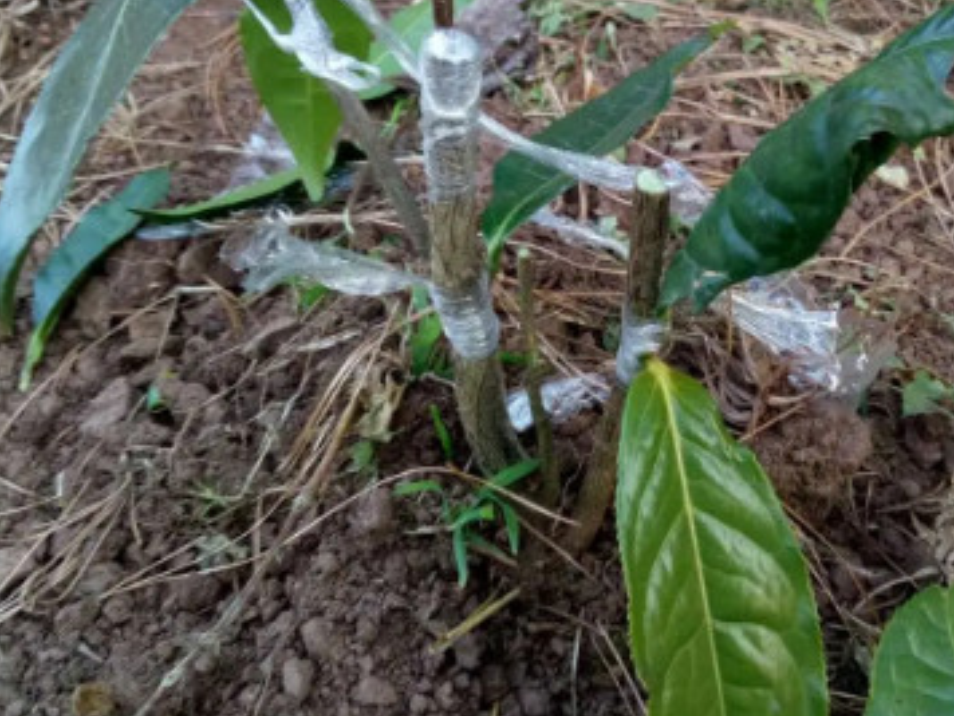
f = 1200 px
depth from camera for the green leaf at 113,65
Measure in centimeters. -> 27.1cm.
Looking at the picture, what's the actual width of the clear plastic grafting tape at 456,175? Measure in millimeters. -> 13mm.
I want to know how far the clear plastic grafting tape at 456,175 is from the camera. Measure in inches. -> 13.1in.
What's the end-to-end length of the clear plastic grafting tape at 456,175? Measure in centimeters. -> 8.9cm.
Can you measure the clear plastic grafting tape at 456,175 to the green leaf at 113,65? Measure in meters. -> 0.098m.
